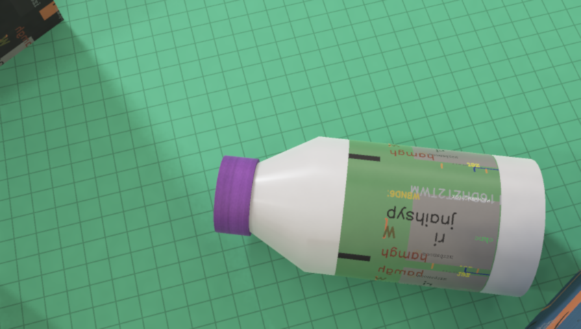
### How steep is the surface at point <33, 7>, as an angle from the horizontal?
90°.

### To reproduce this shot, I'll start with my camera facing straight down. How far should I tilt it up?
23°.

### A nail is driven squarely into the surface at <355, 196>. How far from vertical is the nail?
12°.

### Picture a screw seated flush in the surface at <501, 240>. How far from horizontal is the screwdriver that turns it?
58°.

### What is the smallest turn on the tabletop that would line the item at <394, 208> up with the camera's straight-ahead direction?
82°.

